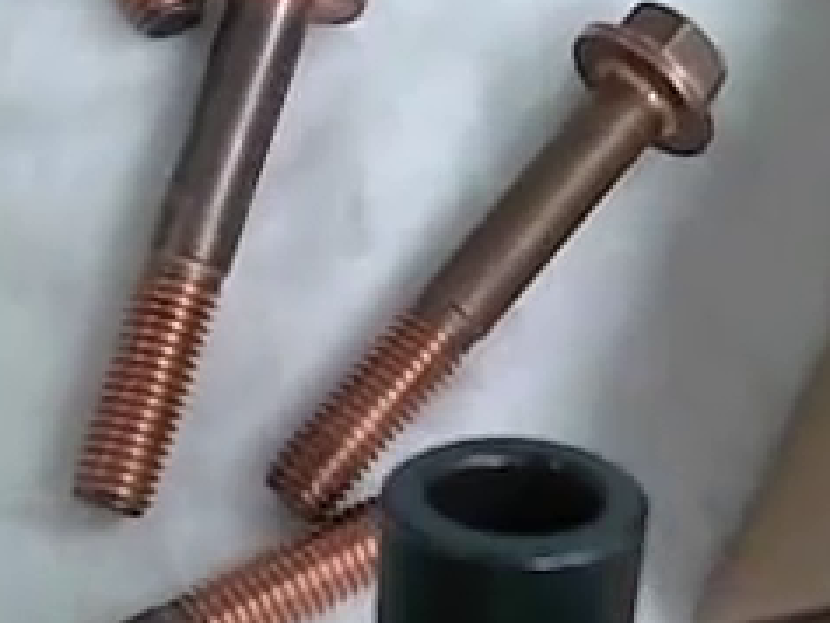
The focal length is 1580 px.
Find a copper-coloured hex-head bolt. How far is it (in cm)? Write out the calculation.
Position in the image: (656, 75)
Edges: (278, 456), (702, 32)
Apparent size = sqrt((702 - 278)^2 + (456 - 32)^2) = 600 px
Actual size ≈ 8.0 cm
Distance from the camera = focal length * actual size / apparent size = 1580 * 8.0 / 600 = 21.1 cm
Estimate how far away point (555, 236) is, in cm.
21.0
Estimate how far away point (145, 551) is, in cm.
19.9
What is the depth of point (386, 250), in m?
0.213
